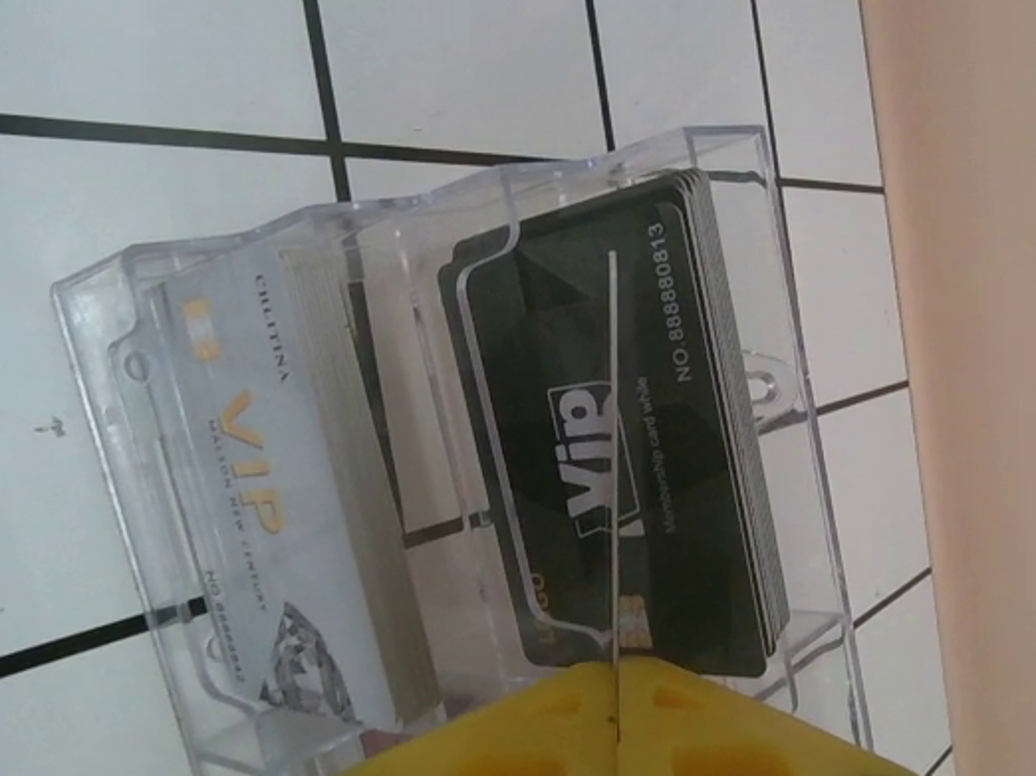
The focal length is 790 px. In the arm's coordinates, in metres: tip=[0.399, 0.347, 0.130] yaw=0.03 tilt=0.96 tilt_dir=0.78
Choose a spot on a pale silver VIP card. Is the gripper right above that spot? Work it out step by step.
Pale silver VIP card: pixel (264, 507)
Going straight down, the gripper lands at: (370, 652)
Offset right in the image ~ -0.013 m
Offset up in the image ~ 0.025 m
Image right, in the arm's axes = (cos(yaw), sin(yaw)) = (cos(0.03), sin(0.03)) = (1.000, 0.030)
Image up, in the arm's axes = (-sin(yaw), cos(yaw)) = (-0.030, 1.000)
Move = offset right * image right + offset up * image up = -0.013 * (1.000, 0.030) + 0.025 * (-0.030, 1.000) = (-0.014, 0.025) m
Target = tip + move = (0.399, 0.347) + (-0.014, 0.025) = (0.385, 0.372) m
Distance to move = sqrt((-0.014)**2 + 0.025**2) = 0.029 m
Lined up (within 0.02 m)? 0.029 >= 0.02, so no
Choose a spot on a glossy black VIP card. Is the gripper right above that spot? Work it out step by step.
Glossy black VIP card: pixel (602, 429)
Going straight down, the gripper lands at: (370, 652)
Offset right in the image ~ 0.029 m
Offset up in the image ~ 0.038 m
Image right, in the arm's axes = (cos(yaw), sin(yaw)) = (cos(0.03), sin(0.03)) = (1.000, 0.030)
Image up, in the arm's axes = (-sin(yaw), cos(yaw)) = (-0.030, 1.000)
Move = offset right * image right + offset up * image up = 0.029 * (1.000, 0.030) + 0.038 * (-0.030, 1.000) = (0.028, 0.039) m
Target = tip + move = (0.399, 0.347) + (0.028, 0.039) = (0.427, 0.386) m
Distance to move = sqrt(0.028**2 + 0.039**2) = 0.048 m
Lined up (within 0.02 m)? 0.048 >= 0.02, so no
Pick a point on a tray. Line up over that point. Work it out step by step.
Tray: pixel (106, 330)
Going straight down, the gripper lands at: (370, 652)
Offset right in the image ~ -0.031 m
Offset up in the image ~ 0.061 m
Image right, in the arm's axes = (cos(yaw), sin(yaw)) = (cos(0.03), sin(0.03)) = (1.000, 0.030)
Image up, in the arm's axes = (-sin(yaw), cos(yaw)) = (-0.030, 1.000)
Move = offset right * image right + offset up * image up = -0.031 * (1.000, 0.030) + 0.061 * (-0.030, 1.000) = (-0.033, 0.060) m
Target = tip + move = (0.399, 0.347) + (-0.033, 0.060) = (0.366, 0.407) m
Distance to move = sqrt((-0.033)**2 + 0.060**2) = 0.068 m
Lined up to begin with (within 0.02 m)? 0.068 >= 0.02, so no
